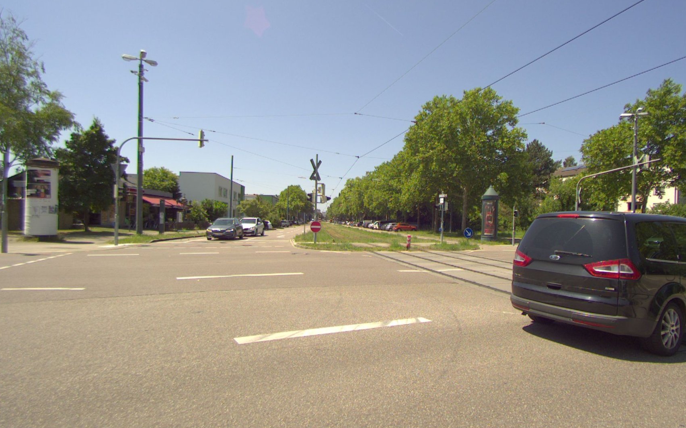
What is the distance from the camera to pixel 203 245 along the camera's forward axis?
18.1m

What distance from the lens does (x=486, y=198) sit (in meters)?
38.1

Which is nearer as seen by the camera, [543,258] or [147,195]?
[543,258]

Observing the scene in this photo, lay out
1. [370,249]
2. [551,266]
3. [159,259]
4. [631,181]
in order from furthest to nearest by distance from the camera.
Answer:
[631,181] > [370,249] > [159,259] > [551,266]

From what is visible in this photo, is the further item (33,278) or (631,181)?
(631,181)

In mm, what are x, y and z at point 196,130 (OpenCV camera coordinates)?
(-7838, -4309, 21277)

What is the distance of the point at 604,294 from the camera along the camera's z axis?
14.1ft

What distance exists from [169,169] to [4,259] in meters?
42.0

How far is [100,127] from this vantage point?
2947 centimetres

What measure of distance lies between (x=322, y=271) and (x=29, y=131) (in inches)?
1074

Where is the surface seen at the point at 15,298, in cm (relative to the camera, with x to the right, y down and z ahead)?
(-531, 132, 641)

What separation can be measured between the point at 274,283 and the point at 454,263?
7815 millimetres

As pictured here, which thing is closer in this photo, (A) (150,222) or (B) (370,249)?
(B) (370,249)

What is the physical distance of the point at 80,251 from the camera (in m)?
14.4

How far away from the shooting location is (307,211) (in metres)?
29.9

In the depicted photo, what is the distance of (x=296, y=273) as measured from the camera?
10.00m

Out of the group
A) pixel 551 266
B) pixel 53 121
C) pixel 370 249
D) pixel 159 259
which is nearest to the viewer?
pixel 551 266

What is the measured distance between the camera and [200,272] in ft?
31.9

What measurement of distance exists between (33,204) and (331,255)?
55.9 feet

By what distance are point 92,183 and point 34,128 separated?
16.4 ft

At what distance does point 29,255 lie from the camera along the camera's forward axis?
12420 millimetres

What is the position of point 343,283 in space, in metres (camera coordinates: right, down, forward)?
(0.01, 1.49, 8.76)

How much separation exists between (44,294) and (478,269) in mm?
11023
